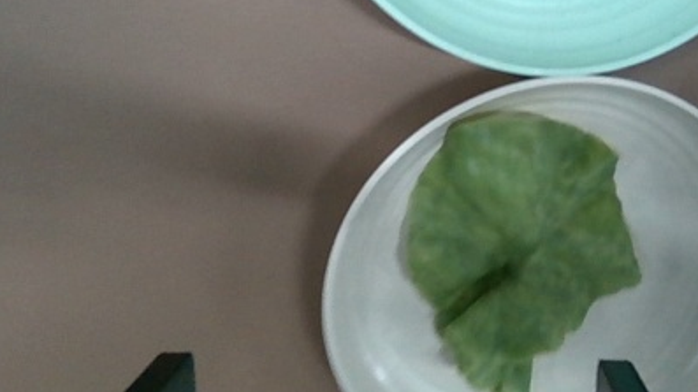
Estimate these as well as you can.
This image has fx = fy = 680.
Is the green wrinkled lettuce leaf more than 3.9 cm in width? -> yep
Would moving the green wrinkled lettuce leaf left or right bring it to the horizontal centre of the image? -> left
